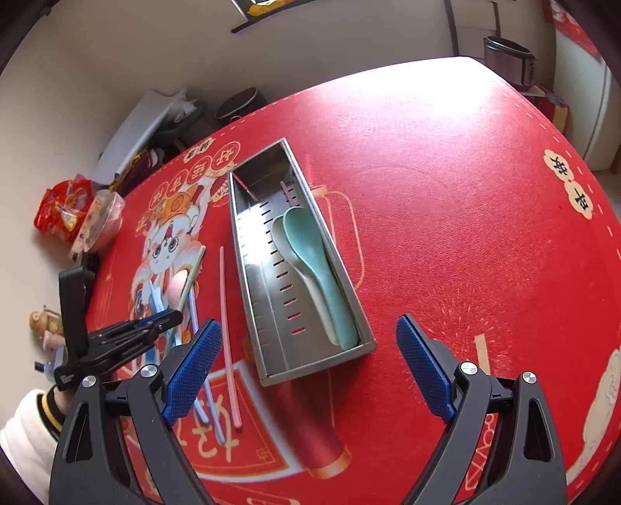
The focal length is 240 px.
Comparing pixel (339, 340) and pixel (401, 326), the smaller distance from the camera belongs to pixel (401, 326).
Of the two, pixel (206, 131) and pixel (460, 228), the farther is pixel (206, 131).
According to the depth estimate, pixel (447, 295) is 17.9 centimetres from the camera.
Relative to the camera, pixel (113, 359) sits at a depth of 14.6 centimetres.
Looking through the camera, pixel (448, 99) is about 26.9 centimetres away.
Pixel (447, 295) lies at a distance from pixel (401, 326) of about 10.4 centimetres.
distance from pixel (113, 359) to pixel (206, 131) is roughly 126.6 centimetres
